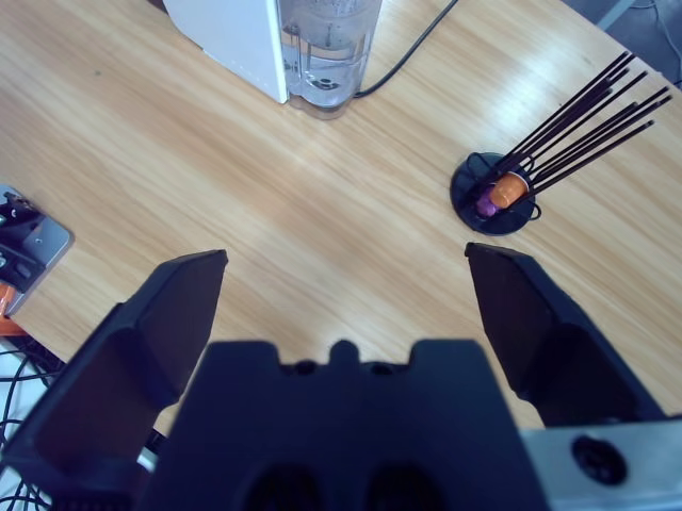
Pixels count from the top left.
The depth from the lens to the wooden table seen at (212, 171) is 37.5 cm.
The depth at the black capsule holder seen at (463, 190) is 40.1 cm.
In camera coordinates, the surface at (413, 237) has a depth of 39.1 cm.
